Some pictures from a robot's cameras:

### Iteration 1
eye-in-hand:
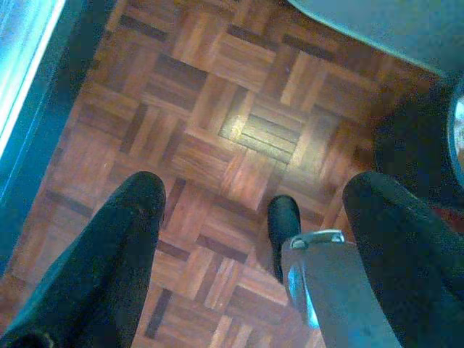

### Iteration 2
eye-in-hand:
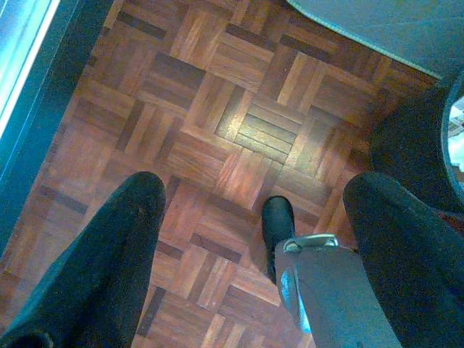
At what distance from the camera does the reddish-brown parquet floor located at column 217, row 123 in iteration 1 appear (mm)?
682 mm
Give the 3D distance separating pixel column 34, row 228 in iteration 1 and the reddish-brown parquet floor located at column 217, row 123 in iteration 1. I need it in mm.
501 mm
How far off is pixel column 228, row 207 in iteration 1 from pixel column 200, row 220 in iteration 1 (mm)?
72 mm
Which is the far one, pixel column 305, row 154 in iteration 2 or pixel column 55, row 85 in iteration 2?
pixel column 305, row 154 in iteration 2
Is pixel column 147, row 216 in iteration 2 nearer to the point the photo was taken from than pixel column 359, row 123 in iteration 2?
yes
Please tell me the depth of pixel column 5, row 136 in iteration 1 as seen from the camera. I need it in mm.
453 mm
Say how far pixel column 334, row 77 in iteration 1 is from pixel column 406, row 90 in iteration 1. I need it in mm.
166 mm
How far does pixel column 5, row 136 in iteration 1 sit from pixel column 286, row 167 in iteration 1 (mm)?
526 mm
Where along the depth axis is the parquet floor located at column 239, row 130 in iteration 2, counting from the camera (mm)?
680 mm
